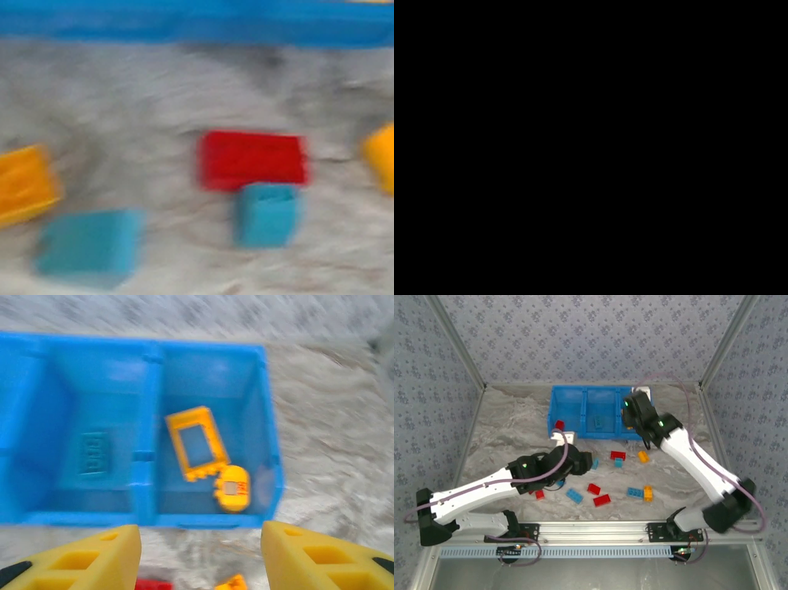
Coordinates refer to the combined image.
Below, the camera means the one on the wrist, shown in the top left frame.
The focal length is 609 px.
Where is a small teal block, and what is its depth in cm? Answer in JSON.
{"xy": [269, 213], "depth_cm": 34.3}
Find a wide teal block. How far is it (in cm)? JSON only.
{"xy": [90, 246], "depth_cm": 29.2}
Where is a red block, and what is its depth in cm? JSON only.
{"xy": [254, 159], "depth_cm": 35.8}
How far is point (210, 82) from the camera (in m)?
0.39
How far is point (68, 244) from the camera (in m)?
0.30
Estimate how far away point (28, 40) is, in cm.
35.5
